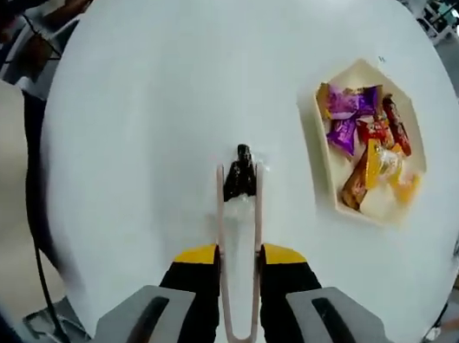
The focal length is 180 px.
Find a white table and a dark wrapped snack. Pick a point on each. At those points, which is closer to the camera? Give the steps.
White table: pixel (160, 75), depth ≈ 18.2 cm
Dark wrapped snack: pixel (239, 177), depth ≈ 13.2 cm
Depths: 13.2 < 18.2
Answer: dark wrapped snack
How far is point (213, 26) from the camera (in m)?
0.198
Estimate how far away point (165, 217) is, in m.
0.163
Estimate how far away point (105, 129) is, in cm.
16.8
